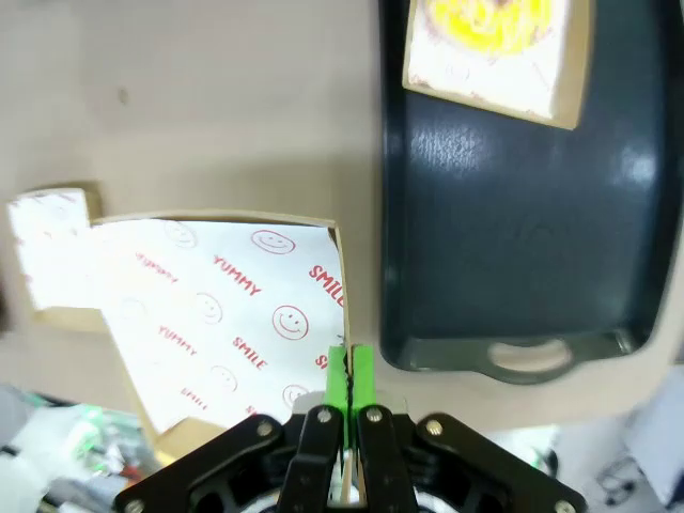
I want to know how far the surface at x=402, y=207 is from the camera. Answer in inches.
~11.7 inches
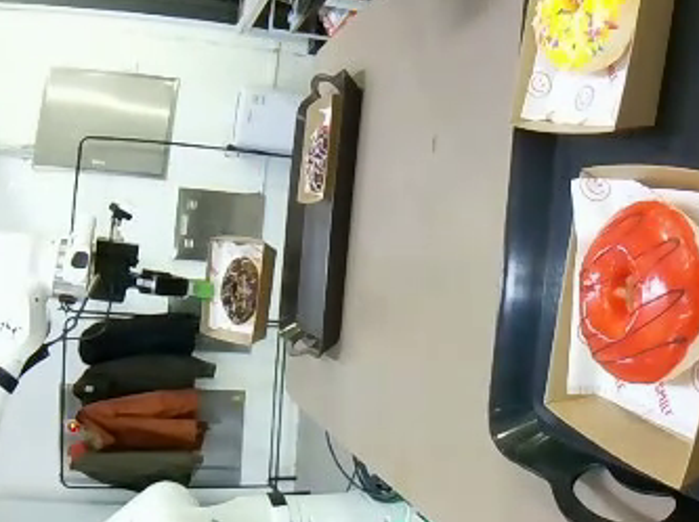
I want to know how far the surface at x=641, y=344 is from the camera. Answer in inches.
~14.0 inches
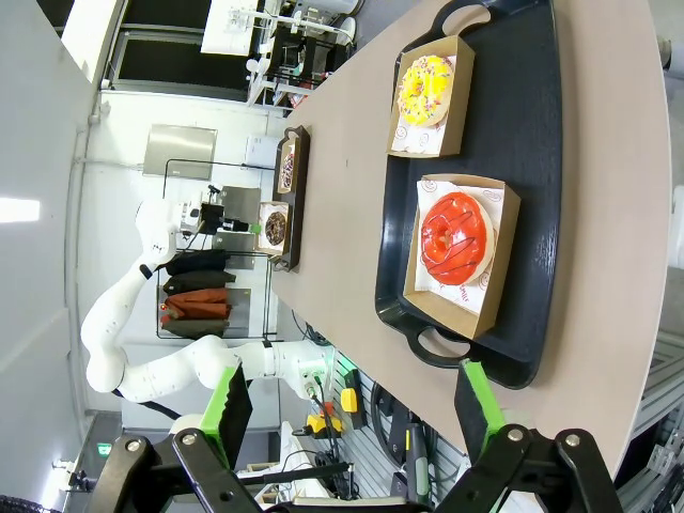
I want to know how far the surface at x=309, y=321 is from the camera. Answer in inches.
~35.3 inches
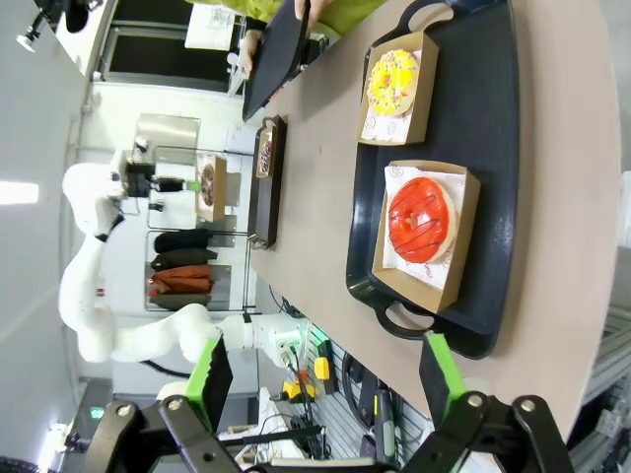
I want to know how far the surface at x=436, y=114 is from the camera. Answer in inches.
~15.5 inches
